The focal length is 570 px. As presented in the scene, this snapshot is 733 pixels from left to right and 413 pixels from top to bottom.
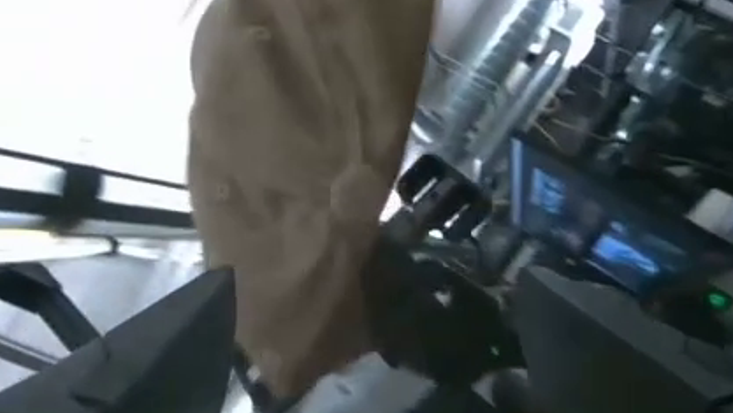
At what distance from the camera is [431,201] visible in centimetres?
35.2

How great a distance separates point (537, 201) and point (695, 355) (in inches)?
44.91

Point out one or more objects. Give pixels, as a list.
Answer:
- tan hat [331, 137]

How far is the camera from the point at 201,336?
0.267ft

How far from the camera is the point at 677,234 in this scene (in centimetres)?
90.6

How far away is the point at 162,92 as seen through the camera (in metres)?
2.635

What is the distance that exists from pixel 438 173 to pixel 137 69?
2.399m

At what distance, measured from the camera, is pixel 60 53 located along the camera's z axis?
204.1 cm

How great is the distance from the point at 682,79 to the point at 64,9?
5.661 metres

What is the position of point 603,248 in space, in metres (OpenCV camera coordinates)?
(0.470, 0.083, 1.169)

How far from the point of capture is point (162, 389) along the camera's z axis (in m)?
0.068

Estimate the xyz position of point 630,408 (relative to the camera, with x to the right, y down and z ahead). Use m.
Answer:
(0.034, 0.026, 0.076)

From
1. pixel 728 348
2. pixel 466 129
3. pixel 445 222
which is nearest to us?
pixel 445 222

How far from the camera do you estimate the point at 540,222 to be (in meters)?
1.269

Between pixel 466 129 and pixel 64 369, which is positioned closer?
pixel 64 369

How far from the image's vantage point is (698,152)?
19.129ft

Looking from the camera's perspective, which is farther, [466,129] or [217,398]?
[466,129]

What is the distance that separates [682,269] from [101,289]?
284.5 cm
